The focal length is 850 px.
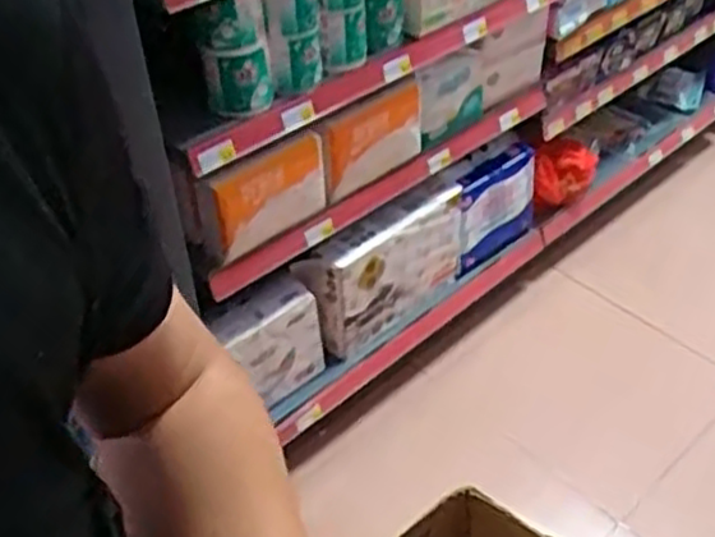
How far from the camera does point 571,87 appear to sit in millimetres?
1874

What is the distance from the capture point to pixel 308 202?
56.04 inches

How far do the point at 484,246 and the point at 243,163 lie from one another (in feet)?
2.625

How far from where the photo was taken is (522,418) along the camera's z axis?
2.270 metres

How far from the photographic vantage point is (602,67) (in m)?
1.920

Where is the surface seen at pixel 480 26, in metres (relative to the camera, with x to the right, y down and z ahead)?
(0.220, -0.432, 1.507)

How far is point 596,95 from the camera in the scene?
1.935 m

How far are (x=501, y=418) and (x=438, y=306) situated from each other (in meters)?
0.620

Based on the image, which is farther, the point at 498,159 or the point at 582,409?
the point at 582,409

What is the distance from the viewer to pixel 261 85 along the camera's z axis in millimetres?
1228

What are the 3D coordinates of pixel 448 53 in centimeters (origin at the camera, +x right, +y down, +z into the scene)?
(16.1, -38.0, 149.2)

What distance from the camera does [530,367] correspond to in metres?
2.286

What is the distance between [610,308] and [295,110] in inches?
44.48

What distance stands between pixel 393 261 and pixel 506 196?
377 mm

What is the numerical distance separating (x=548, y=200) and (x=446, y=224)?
36.3cm

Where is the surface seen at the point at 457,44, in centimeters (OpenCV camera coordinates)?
(17.5, -39.1, 147.5)

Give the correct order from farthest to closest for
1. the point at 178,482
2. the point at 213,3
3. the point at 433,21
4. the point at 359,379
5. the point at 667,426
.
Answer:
the point at 667,426
the point at 359,379
the point at 433,21
the point at 213,3
the point at 178,482

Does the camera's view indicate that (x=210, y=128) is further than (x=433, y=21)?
No

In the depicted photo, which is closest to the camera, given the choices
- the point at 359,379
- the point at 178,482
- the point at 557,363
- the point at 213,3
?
the point at 178,482

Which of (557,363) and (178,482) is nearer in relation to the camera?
(178,482)

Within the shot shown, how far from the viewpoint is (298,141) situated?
4.448ft

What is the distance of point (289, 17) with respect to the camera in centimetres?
120.5

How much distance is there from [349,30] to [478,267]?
0.798 m
